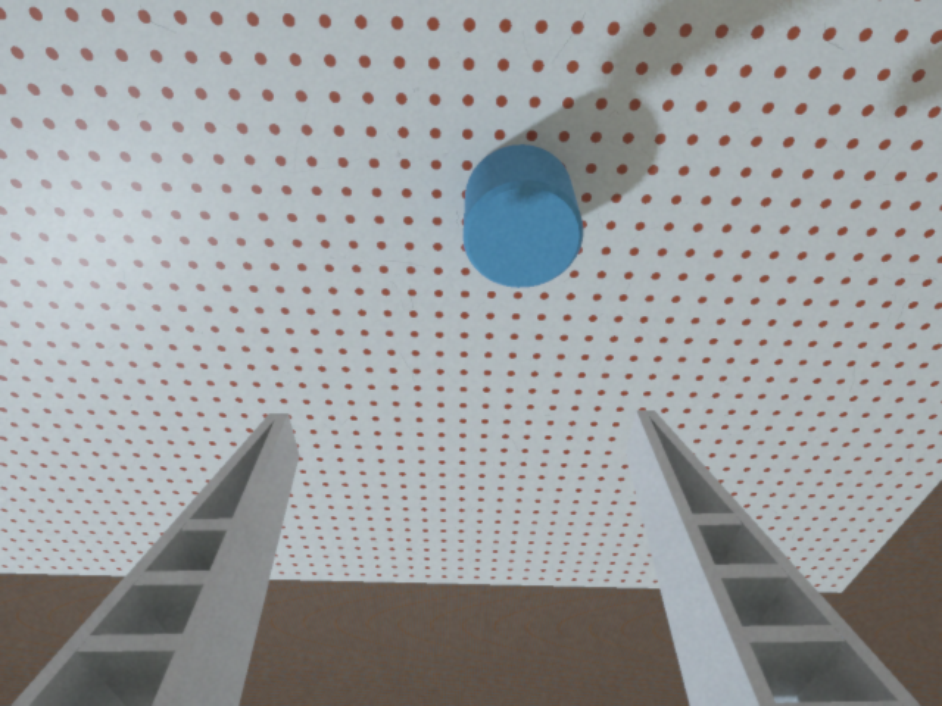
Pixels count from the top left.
Give the lateral move that would center the gripper on pixel x=203, y=422. Round it.
left: 4 inches
How far should you strafe to line up with pixel x=636, y=519? Round it.
right: 3 inches
Estimate the distance between the fingertips and the cylinder at x=521, y=216. Round it.
2 inches
How far apart are the fingertips and pixel x=502, y=38? Round it.
4 inches
